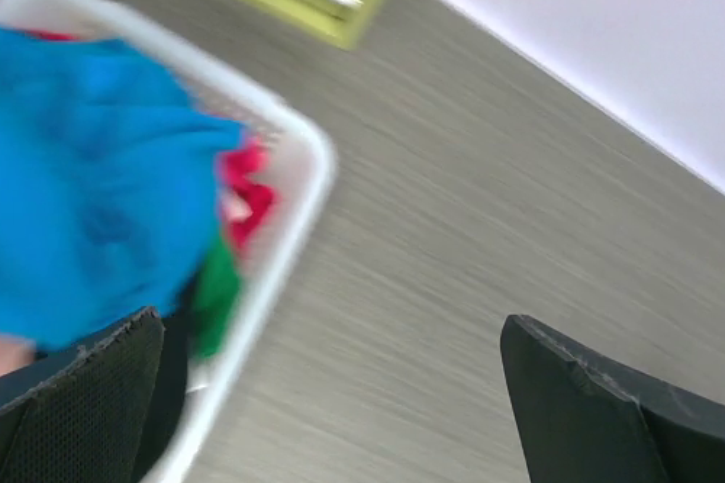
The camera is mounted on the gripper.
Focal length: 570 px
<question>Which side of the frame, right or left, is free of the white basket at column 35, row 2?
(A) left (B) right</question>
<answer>B</answer>
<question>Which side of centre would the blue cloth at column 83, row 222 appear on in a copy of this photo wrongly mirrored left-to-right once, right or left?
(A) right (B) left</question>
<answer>A</answer>
